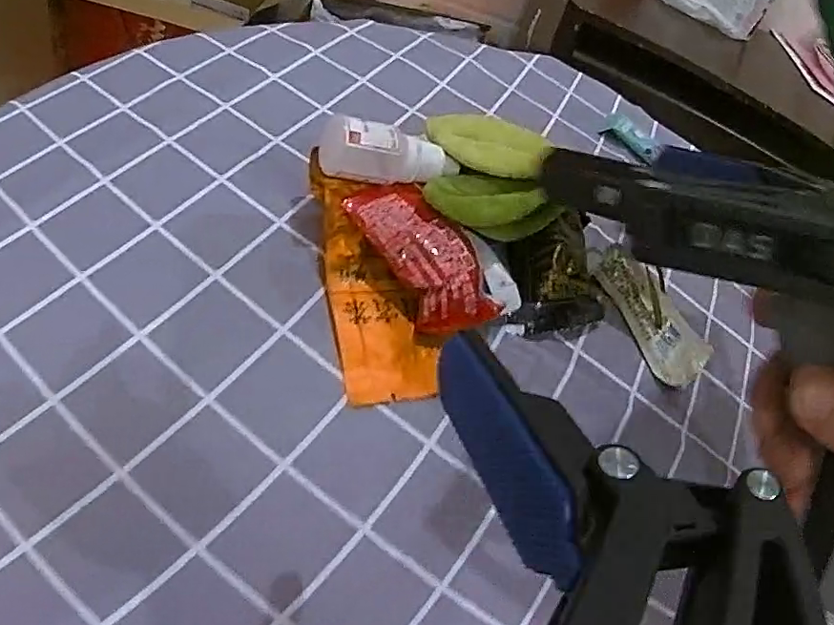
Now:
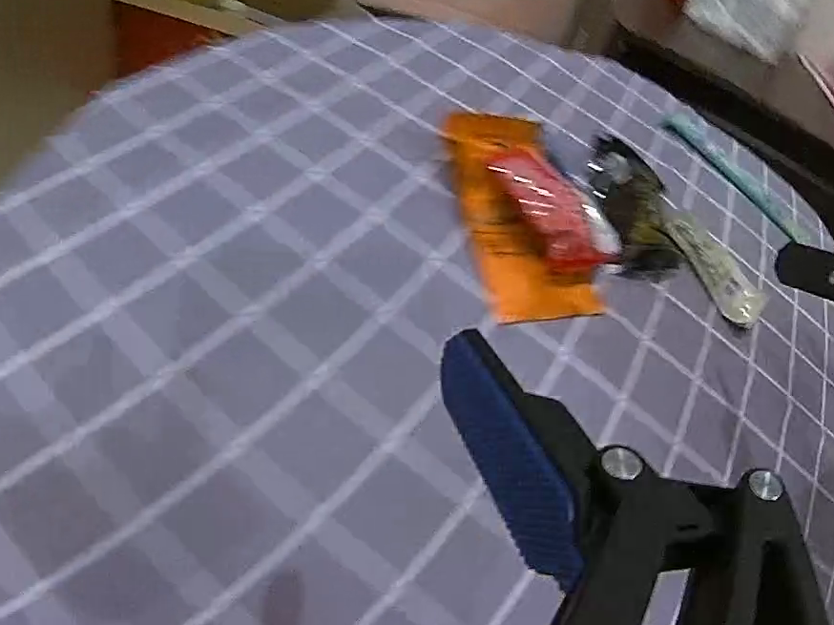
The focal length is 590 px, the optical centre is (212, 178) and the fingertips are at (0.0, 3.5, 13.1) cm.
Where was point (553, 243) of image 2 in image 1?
[429, 302]
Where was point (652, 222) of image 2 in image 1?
[569, 270]
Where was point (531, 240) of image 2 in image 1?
[403, 299]
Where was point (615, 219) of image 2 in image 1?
[522, 267]
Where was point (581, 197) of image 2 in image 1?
[475, 243]
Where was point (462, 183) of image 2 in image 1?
[323, 233]
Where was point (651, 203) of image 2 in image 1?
[571, 245]
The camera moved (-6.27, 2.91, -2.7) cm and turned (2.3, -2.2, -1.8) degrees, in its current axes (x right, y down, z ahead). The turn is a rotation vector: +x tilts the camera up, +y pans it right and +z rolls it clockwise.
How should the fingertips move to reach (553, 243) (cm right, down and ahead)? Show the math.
Same point in image 1: (429, 302)
Lens distortion: too large to triangulate
Depth ≈ 22.4 cm
Right of the camera ≈ 14.8 cm
Down from the camera ≈ 2.8 cm
Offset = (right, down, depth) − fingertips = (14.8, 2.8, 22.4) − (0.0, 3.5, 13.1) = (14.8, -0.7, 9.3) cm
Between the fingers? no
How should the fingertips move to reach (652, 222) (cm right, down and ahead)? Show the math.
Same point in image 1: (569, 270)
Lens distortion: large, but it mostly cancels out here
Without the rotation = (569, 270) rotated by (-2.3, 2.2, 1.8) degrees = (600, 309)
Disparity in y = 309 − 222 = 87 px
Pixels from centre = 309 − 178 = 131 px
Depth = (focal length × move down − pixels from centre × move ahead) / disparity = (590 × 2.91 − 131 × (-2.7)) / 87 = (1716.9 − (-353.7)) / 87 = 2070.6 / 87 = 23.8 cm
Right of the camera ≈ 22.4 cm
Down from the camera ≈ 2.3 cm
Offset = (right, down, depth) − fingertips = (22.4, 2.3, 23.8) − (0.0, 3.5, 13.1) = (22.4, -1.2, 10.7) cm
Between the fingers? no
